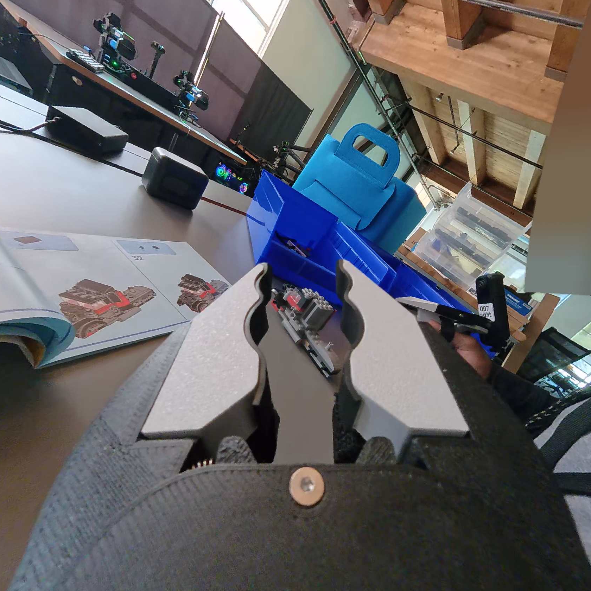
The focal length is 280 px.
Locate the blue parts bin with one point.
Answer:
(286, 220)

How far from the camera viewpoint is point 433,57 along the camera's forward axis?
3.580m

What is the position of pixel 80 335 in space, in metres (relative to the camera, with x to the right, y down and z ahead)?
(-0.128, 0.024, 0.174)

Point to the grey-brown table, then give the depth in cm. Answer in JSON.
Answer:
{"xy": [78, 191], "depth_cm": 31.0}

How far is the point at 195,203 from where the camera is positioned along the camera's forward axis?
45.3 cm

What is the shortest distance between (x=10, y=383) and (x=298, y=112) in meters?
5.263

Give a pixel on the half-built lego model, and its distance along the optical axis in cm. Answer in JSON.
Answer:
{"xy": [306, 317], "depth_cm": 32.1}

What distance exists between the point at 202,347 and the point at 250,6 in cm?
482.9

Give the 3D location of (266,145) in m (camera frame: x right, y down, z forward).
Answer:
(-0.456, -2.365, 4.469)

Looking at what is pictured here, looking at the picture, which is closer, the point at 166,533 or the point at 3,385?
the point at 166,533

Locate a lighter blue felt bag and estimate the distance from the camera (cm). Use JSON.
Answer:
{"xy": [363, 184], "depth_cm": 72.3}

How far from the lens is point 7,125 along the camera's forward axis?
342 millimetres

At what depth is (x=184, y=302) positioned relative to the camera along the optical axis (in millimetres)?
259

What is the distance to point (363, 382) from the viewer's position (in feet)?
0.240

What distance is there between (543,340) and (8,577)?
270.7cm

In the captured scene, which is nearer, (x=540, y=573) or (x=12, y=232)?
(x=540, y=573)

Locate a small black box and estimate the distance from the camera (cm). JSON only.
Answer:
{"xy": [175, 182], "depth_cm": 41.8}

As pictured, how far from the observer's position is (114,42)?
1831 mm

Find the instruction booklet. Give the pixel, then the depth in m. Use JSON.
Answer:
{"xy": [89, 286], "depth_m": 0.210}

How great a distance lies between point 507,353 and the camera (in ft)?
5.205

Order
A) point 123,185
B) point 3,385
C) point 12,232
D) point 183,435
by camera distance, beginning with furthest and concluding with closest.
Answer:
1. point 123,185
2. point 12,232
3. point 3,385
4. point 183,435

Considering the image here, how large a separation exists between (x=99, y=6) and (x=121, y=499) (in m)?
3.906

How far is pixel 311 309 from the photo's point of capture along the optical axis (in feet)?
1.034
